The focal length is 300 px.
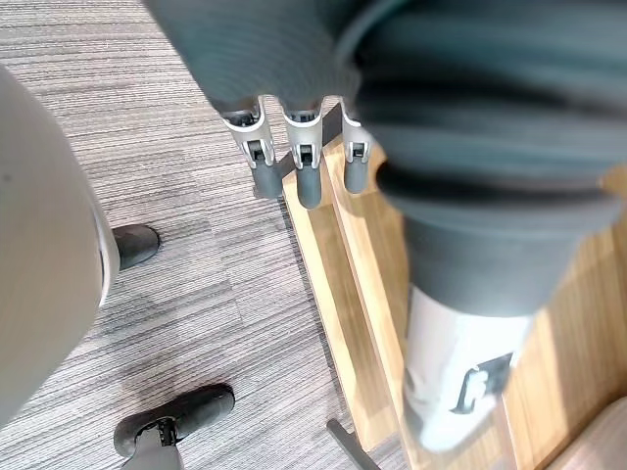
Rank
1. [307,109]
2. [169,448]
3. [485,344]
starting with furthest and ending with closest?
[169,448] → [307,109] → [485,344]

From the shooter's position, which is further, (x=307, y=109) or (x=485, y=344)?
(x=307, y=109)

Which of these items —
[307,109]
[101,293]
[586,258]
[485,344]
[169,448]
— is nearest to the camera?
[485,344]

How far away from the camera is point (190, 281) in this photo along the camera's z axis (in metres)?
0.51

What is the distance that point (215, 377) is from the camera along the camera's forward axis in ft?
1.74

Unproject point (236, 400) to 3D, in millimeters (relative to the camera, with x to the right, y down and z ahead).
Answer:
(-158, 290, 544)

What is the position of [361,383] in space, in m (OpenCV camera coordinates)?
(0.070, 0.253, 0.533)

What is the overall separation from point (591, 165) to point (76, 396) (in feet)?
2.07

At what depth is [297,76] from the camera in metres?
0.07

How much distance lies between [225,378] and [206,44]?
576mm

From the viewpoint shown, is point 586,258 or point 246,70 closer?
point 246,70

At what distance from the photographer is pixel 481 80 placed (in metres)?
0.04

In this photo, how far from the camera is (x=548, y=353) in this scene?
0.22m

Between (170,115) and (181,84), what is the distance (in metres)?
0.06

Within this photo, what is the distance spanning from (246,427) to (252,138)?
585 mm

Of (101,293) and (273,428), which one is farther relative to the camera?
(273,428)

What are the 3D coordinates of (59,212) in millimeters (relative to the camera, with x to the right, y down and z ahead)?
(-111, -13, 125)

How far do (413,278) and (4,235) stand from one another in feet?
0.42

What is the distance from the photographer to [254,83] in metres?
0.07

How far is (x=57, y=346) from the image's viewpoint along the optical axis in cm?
12.8

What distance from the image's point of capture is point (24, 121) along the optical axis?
112 mm

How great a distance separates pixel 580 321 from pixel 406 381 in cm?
25.3

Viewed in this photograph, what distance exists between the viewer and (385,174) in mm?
60
